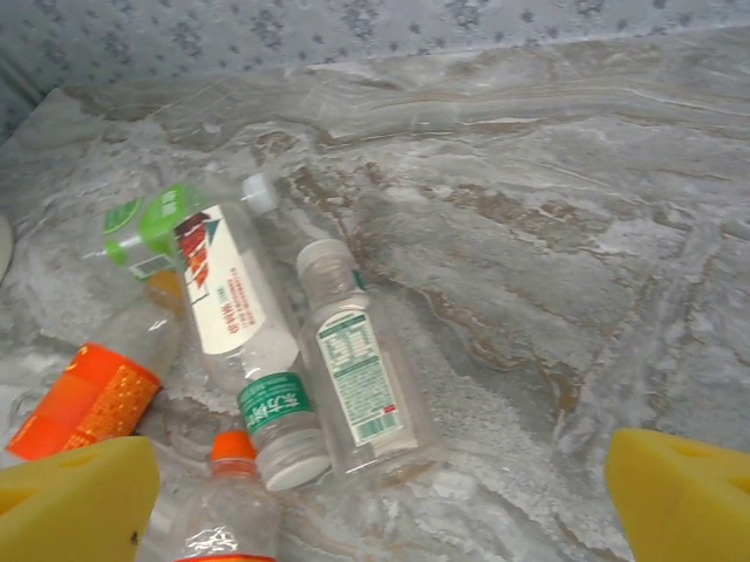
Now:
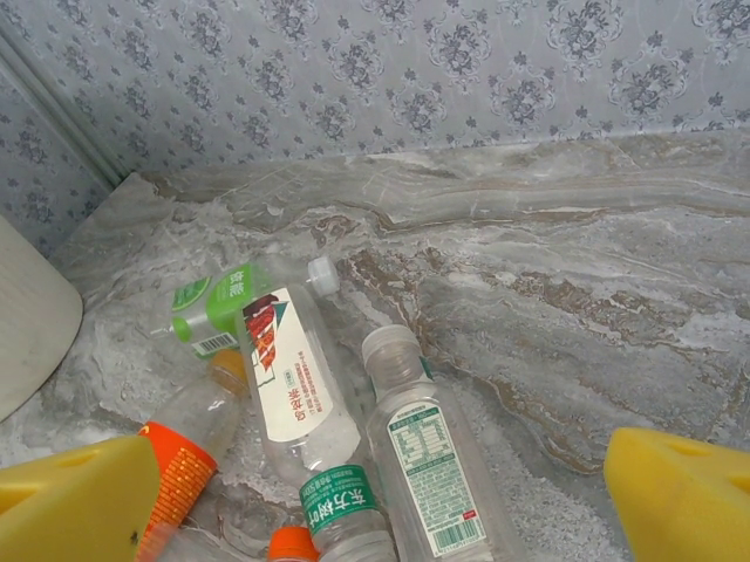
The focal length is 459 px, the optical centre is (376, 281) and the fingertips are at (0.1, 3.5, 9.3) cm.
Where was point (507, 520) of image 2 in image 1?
[426, 413]
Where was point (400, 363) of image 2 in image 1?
[336, 277]
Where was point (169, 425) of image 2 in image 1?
[109, 346]
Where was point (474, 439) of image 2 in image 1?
[403, 344]
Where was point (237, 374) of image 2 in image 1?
[174, 293]
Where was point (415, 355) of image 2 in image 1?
[348, 268]
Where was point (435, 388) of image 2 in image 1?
[368, 299]
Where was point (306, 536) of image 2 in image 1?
[244, 438]
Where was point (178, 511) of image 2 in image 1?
[124, 424]
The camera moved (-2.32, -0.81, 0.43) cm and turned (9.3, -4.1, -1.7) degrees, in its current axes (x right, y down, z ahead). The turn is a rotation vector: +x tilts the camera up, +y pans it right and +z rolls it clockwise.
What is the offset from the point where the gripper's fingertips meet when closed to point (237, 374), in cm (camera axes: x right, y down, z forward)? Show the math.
Match in image 1: (174, 293)
Lens distortion: small
Corrected for the turn = (174, 293) rotated by (-9.3, 4.1, 1.7) degrees = (208, 362)
Shift in x = 208 - 237 = -29 px
Pixels from centre = 208 - 376 = -168 px
Depth = (focal length · move right - pixels from centre · move ahead) / shift = (459 · (-2.32) - (-168) · 0.43) / (-29) = (-1064.88 - (-72.24)) / (-29) = -992.64 / (-29) = 34.2 cm
Right of the camera = (x - centre x) · depth / focal length = (237 - 376) · 34.2 / 459 = -10.4 cm
Down from the camera = (y - centre y) · depth / focal length = (374 - 281) · 34.2 / 459 = 6.9 cm
Offset = (right, down, depth) - fingertips = (-10.4, 6.9, 34.2) - (0.1, 3.5, 9.3) = (-10.5, 3.4, 24.9) cm
Would closing now pinch that exact spot? no
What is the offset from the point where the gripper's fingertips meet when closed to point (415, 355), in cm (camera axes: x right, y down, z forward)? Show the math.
Match in image 1: (348, 268)
Lens distortion: small
Corrected for the turn = (348, 268) rotated by (-9.3, 4.1, 1.7) degrees = (380, 343)
Shift in x = 380 - 415 = -35 px
Pixels from centre = 380 - 376 = 4 px
Depth = (focal length · move right - pixels from centre · move ahead) / shift = (459 · (-2.32) - 4 · 0.43) / (-35) = (-1064.88 - 1.72) / (-35) = -1066.6 / (-35) = 30.5 cm
Right of the camera = (x - centre x) · depth / focal length = (415 - 376) · 30.5 / 459 = 2.6 cm
Down from the camera = (y - centre y) · depth / focal length = (355 - 281) · 30.5 / 459 = 4.9 cm
Offset = (right, down, depth) - fingertips = (2.6, 4.9, 30.5) - (0.1, 3.5, 9.3) = (2.5, 1.4, 21.2) cm
Would closing now pinch that exact spot? no
